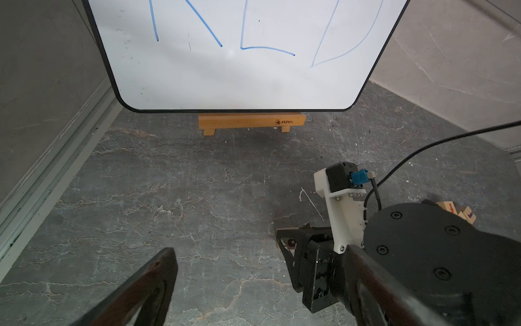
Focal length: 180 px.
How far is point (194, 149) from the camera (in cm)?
32.0
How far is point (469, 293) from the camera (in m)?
0.09
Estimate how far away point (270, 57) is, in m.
0.27
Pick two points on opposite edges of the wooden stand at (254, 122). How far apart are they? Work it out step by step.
Actual size ≈ 18.7 cm
Edge pixels: (199, 124), (304, 122)
Size in pixels = √((304 - 199)² + (124 - 122)²) = 105 px
